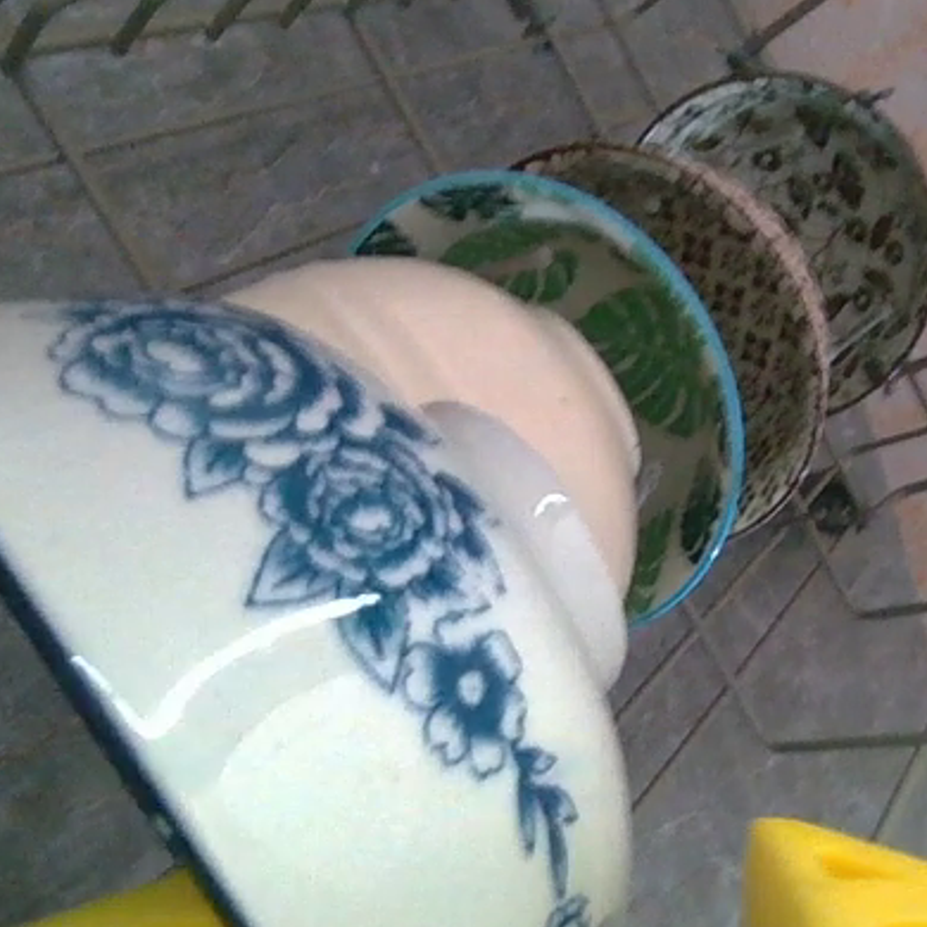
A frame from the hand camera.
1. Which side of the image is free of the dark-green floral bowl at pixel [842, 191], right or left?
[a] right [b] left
[b]
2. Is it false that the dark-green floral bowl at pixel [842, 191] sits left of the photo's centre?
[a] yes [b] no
[a]
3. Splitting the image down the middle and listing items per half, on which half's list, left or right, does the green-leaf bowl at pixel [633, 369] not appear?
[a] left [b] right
[a]
